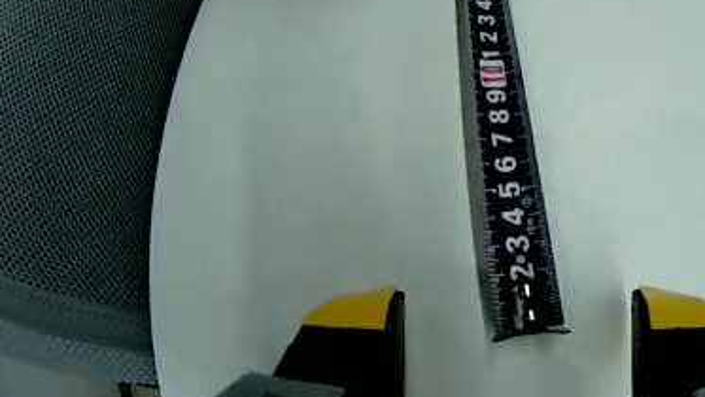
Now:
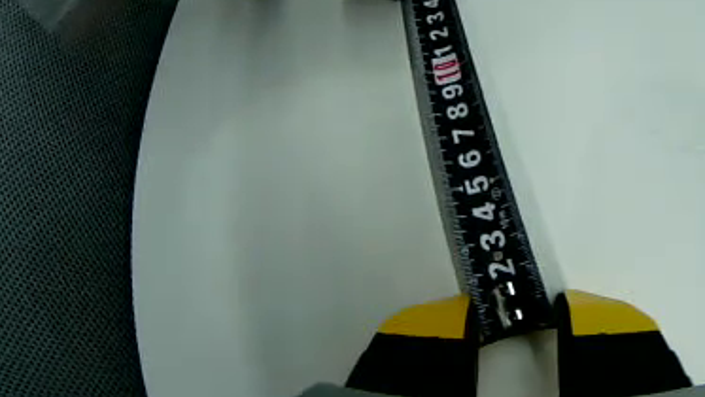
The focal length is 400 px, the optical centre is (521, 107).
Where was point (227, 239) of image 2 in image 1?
[277, 63]
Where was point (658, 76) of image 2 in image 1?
out of view
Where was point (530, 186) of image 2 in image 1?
[533, 37]
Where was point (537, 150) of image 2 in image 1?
[543, 15]
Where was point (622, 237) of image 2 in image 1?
[601, 83]
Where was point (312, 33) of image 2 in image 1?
out of view
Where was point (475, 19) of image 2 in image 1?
out of view
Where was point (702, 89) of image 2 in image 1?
out of view
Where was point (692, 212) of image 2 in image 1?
[660, 78]
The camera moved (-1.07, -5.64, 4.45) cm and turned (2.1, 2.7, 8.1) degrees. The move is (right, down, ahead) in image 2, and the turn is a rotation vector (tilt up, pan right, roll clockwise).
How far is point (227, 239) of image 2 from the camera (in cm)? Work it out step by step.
Same point in image 1: (277, 63)
Lens distortion: too large to triangulate
Depth by eye ≈ 13.6 cm
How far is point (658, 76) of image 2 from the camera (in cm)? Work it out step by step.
Same point in image 1: out of view, so can't triangulate
Depth by eye ≈ 17.1 cm
